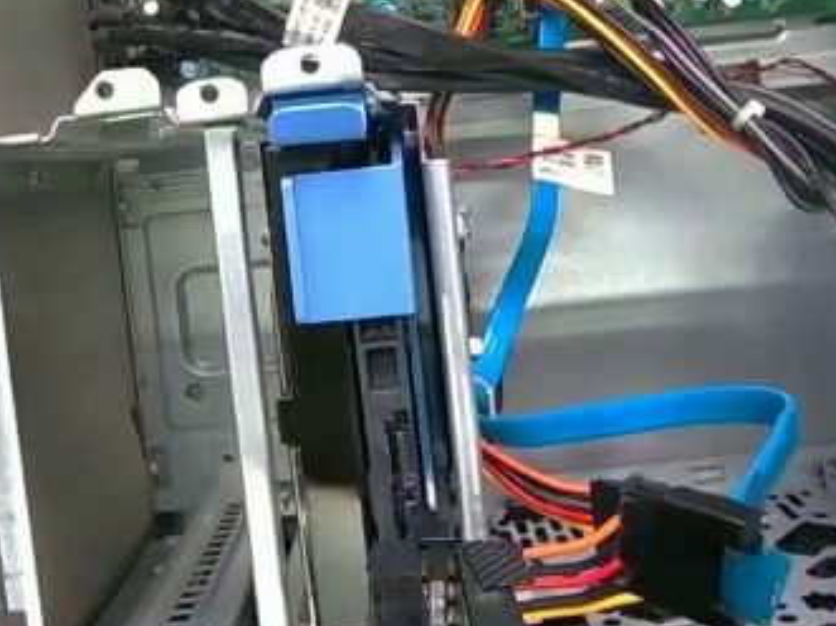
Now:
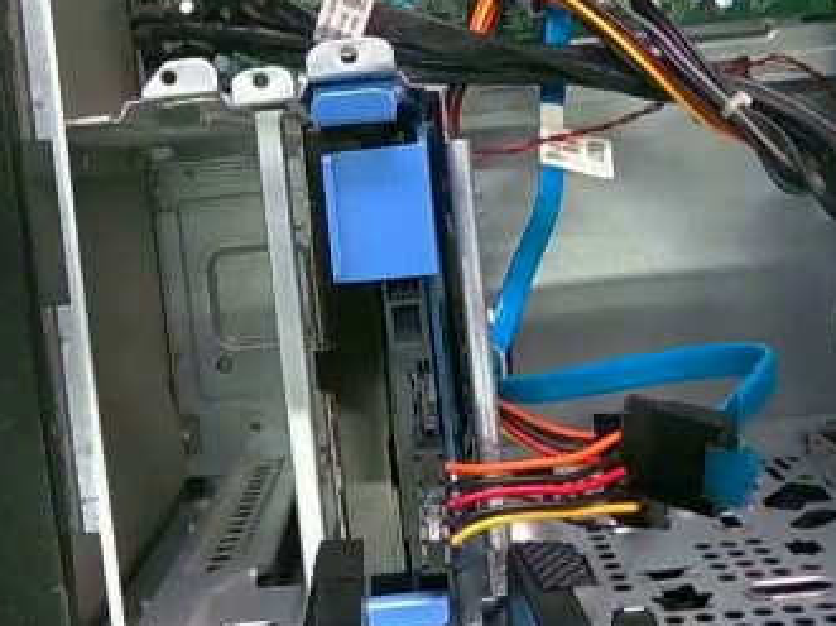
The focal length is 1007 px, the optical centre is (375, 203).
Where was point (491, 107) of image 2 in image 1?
[479, 115]
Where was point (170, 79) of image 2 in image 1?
[107, 92]
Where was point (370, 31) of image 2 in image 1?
[343, 35]
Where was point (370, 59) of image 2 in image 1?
[333, 69]
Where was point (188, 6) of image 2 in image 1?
[152, 6]
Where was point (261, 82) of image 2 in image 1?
[210, 95]
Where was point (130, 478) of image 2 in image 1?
[82, 525]
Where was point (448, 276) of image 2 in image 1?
[428, 311]
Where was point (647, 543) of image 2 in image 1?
hidden
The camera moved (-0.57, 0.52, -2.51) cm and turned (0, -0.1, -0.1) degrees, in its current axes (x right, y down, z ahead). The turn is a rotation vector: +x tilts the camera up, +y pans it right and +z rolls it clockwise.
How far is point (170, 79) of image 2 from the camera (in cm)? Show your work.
Same point in image 1: (107, 92)
Lens distortion: small
Corrected for the turn = (107, 92) rotated by (0, 0.1, 0.1) degrees = (109, 92)
Disparity in x = 109 - 170 = -61 px
Pixels from centre = 109 - 375 = -266 px
Depth = (focal length · move right - pixels from centre · move ahead) / disparity = (1007 · (-0.57) - (-266) · (-2.51)) / (-61) = (-573.99 - 667.66) / (-61) = -1241.65 / (-61) = 20.4 cm
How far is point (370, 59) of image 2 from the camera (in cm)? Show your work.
Same point in image 1: (333, 69)
Lens distortion: small
Corrected for the turn = (333, 69) rotated by (0, 0.1, 0.1) degrees = (335, 69)
Disparity in x = 335 - 370 = -35 px
Pixels from centre = 335 - 375 = -40 px
Depth = (focal length · move right - pixels from centre · move ahead) / disparity = (1007 · (-0.57) - (-40) · (-2.51)) / (-35) = (-573.99 - 100.4) / (-35) = -674.39 / (-35) = 19.3 cm
